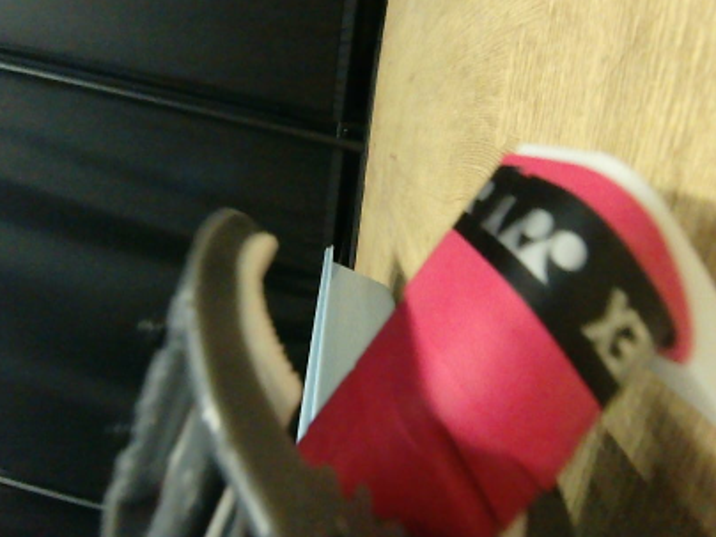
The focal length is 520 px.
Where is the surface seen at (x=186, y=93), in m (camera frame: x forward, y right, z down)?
(0.712, -0.245, -0.249)

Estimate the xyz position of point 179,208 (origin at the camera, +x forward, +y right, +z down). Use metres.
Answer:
(0.761, -0.265, -0.089)

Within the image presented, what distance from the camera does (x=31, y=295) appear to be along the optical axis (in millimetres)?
760

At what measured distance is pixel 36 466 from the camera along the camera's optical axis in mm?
811

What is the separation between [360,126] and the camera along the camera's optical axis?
0.765m

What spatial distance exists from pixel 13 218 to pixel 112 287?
0.568 feet

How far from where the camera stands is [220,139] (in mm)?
739

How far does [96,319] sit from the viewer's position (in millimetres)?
776

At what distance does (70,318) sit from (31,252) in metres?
0.112

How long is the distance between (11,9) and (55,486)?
704 mm

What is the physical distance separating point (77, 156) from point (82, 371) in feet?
1.048

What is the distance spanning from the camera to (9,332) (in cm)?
76.9

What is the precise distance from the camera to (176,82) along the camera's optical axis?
70.8 centimetres

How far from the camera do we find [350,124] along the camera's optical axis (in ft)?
2.497

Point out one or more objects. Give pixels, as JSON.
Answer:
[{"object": "red handle", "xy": [497, 392]}]
